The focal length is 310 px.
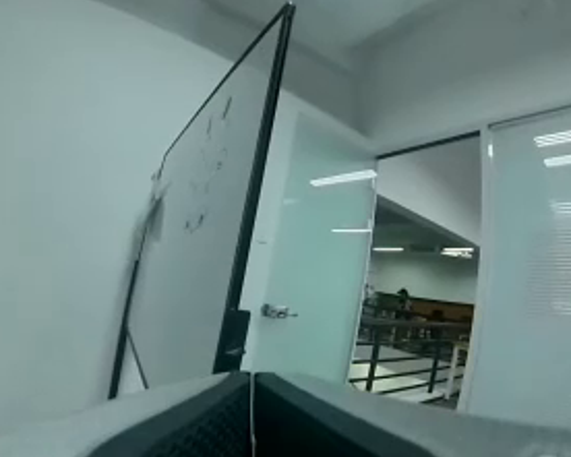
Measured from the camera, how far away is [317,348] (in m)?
2.222

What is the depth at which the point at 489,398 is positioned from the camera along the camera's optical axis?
5.107 ft

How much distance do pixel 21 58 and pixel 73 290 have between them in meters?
1.295

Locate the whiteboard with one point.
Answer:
(207,216)

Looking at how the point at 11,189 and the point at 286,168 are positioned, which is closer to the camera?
the point at 11,189

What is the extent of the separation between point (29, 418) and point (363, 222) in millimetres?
2609

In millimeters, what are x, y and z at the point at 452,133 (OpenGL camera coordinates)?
(1263, 707, -2191)

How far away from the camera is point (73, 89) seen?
137.7 cm

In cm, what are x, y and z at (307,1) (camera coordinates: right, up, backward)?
(23.4, 203.5, -243.9)

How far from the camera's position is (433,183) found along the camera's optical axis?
137.75 inches

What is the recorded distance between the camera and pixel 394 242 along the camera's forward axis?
367.0 centimetres

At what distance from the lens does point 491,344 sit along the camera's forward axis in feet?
5.398

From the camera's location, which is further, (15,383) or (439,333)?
(439,333)

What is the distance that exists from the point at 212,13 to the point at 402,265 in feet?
10.884

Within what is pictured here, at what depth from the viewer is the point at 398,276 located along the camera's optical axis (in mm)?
3690

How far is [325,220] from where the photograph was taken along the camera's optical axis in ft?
7.573

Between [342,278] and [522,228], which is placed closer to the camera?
[522,228]

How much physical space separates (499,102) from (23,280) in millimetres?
3178
